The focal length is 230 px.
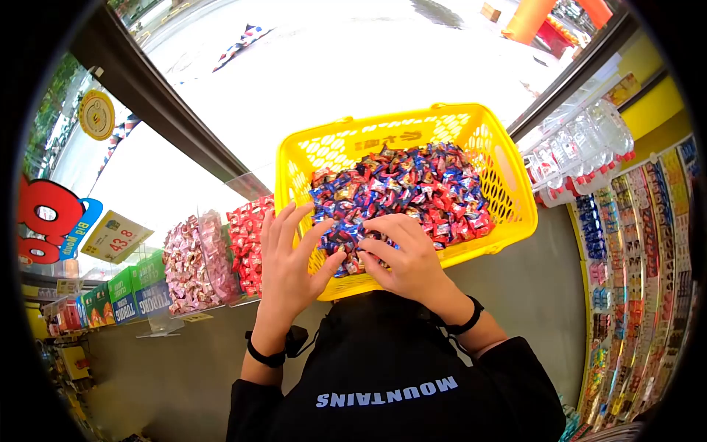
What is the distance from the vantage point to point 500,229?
0.447 m

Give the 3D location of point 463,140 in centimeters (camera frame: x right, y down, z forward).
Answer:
(26.0, -22.8, 50.6)

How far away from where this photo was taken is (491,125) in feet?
1.312

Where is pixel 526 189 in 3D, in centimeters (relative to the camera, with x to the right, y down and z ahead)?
(33.5, -8.1, 36.6)

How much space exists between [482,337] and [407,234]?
25.2 centimetres

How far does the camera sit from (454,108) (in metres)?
0.402

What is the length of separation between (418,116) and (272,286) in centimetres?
40.8

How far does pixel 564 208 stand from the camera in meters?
1.827

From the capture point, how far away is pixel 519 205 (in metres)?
0.393

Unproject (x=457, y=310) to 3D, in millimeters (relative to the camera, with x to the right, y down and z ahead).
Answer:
(149, 126, 314)

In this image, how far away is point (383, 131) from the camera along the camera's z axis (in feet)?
1.434

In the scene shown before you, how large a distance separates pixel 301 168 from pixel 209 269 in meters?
0.361

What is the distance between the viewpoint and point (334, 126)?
1.268 feet

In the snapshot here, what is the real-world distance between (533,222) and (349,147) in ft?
1.371

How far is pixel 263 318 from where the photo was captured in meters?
0.279

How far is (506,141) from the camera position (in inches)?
15.08
